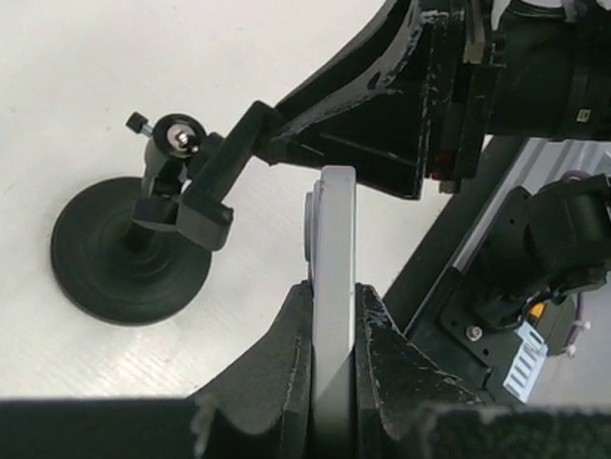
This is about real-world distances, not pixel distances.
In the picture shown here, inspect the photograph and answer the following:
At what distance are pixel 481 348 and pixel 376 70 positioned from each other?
335 millimetres

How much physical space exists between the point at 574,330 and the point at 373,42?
0.427m

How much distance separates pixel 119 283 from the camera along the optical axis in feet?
1.338

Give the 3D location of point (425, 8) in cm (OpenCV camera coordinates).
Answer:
(4.4, -8.0, 20.8)

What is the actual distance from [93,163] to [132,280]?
0.101 meters

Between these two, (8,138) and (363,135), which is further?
(8,138)

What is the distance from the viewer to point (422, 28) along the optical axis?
20.9 cm

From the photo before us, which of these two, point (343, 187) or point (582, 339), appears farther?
point (582, 339)

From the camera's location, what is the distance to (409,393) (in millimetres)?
79

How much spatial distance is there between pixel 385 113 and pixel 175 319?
252mm

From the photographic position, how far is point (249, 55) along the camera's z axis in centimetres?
53.9

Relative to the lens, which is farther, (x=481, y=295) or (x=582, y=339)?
(x=582, y=339)

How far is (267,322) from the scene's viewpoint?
1.495 feet

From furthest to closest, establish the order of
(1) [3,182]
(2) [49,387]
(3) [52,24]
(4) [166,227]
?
1. (3) [52,24]
2. (1) [3,182]
3. (2) [49,387]
4. (4) [166,227]

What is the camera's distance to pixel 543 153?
64.7cm

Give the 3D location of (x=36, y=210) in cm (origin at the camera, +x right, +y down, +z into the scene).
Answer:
(-19.0, -1.3, 42.1)

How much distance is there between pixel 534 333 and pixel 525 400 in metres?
0.066

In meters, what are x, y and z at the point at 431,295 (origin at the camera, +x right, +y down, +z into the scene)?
(0.113, 0.059, 0.517)

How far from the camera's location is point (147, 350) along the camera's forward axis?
41.6 cm

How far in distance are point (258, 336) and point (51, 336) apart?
5.65 inches

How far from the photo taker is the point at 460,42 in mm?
207

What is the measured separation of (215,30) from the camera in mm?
535

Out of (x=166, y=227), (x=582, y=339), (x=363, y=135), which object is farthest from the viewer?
(x=582, y=339)
